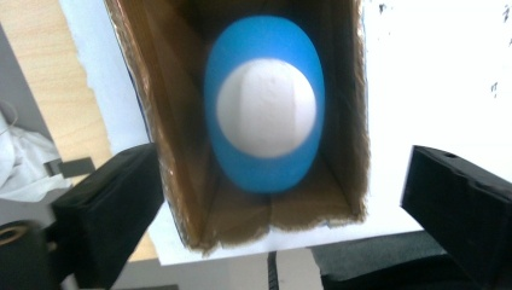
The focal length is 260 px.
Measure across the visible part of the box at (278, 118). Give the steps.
Physical span ≈ 9.9 cm
Endpoints: (148, 126), (366, 114)
Span in the image = √((366 - 148)² + (126 - 114)²) = 218 px
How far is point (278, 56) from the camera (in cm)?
10.5
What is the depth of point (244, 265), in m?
1.11
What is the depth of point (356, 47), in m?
0.11
